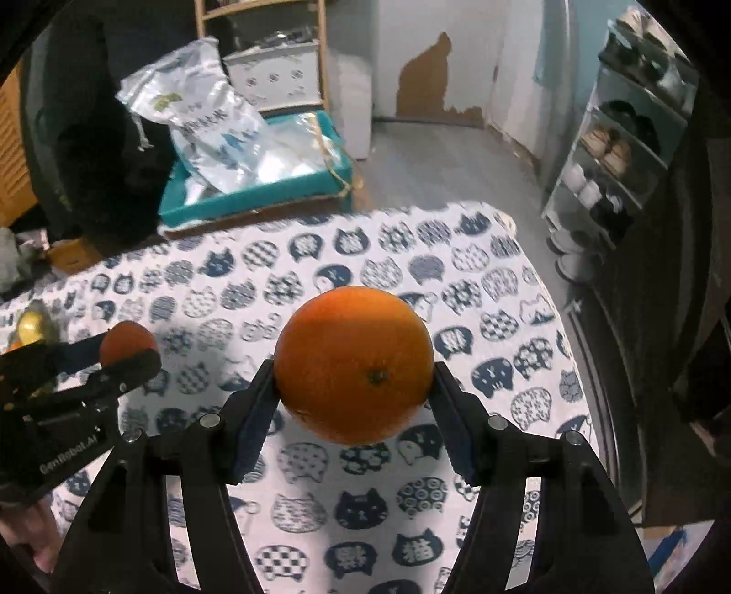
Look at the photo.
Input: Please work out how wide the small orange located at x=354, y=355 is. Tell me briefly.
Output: 59 mm or so.
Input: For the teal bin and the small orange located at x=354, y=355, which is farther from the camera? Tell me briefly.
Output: The teal bin, I'd say.
